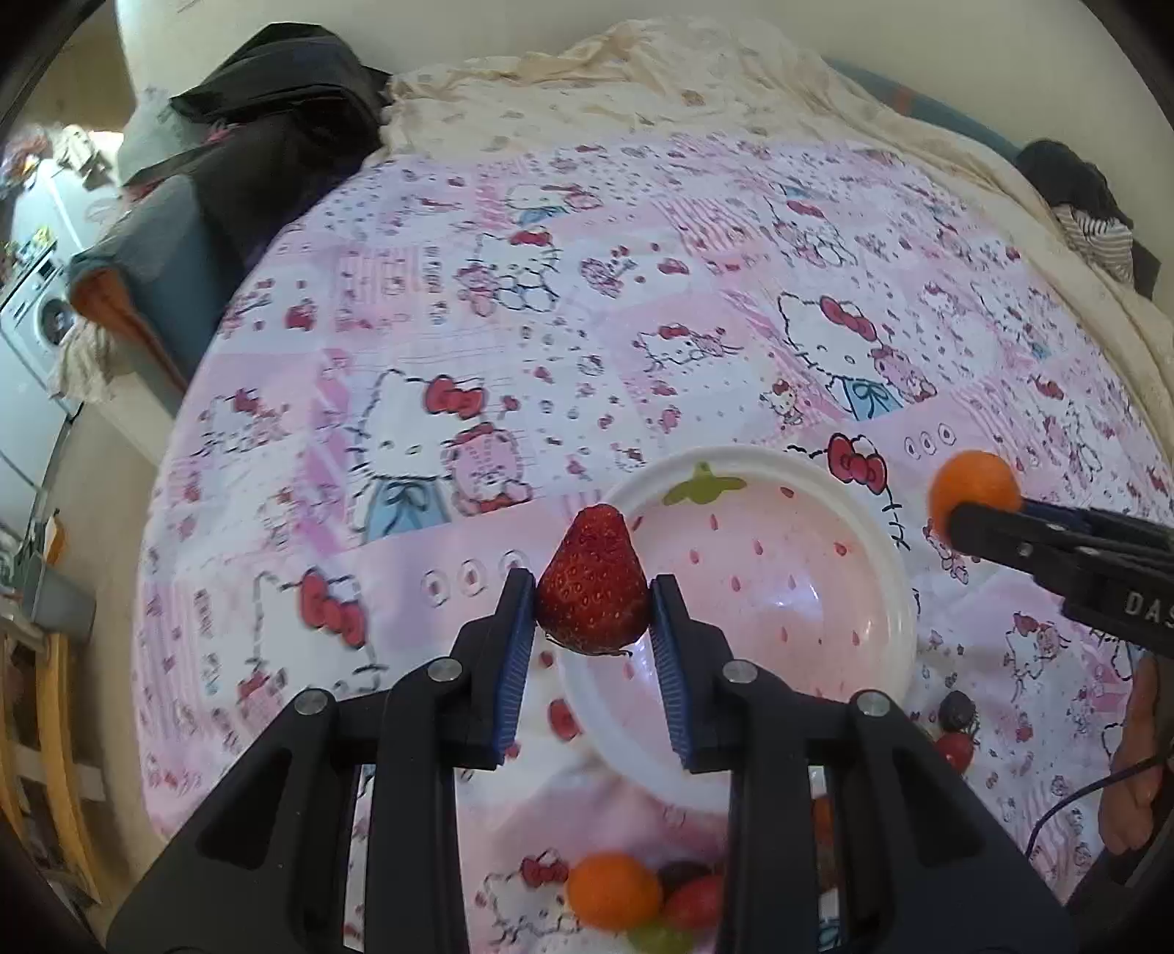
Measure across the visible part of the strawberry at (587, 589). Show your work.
Physical size ≈ 3.4 cm
Opposite edges: (566, 533), (612, 654)
Apparent size = √((612 − 566)² + (654 − 533)²) = 129 px
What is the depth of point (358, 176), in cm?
43.6
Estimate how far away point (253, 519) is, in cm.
21.3
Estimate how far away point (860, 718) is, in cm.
5.9
